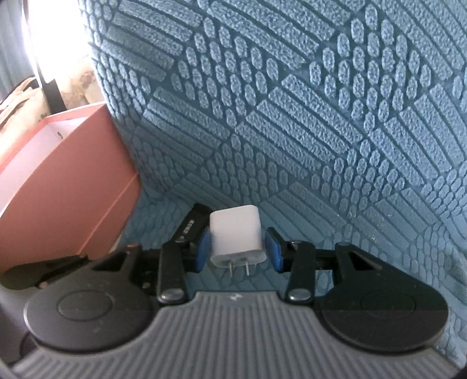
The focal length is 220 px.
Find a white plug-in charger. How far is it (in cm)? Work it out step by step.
Pixel: (235, 228)
Edge pixels: (230, 208), (239, 266)
Size in pixels = √((239 - 230)² + (266 - 208)²) = 59 px
True size ≈ 3.7 cm
Depth = focal length · true size / size in pixels = 220 · 3.7 / 59 = 13.8 cm
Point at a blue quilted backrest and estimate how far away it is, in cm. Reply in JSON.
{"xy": [321, 113], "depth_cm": 11.9}
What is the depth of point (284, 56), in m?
0.104
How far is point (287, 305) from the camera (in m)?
0.052
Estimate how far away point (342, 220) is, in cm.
16.4
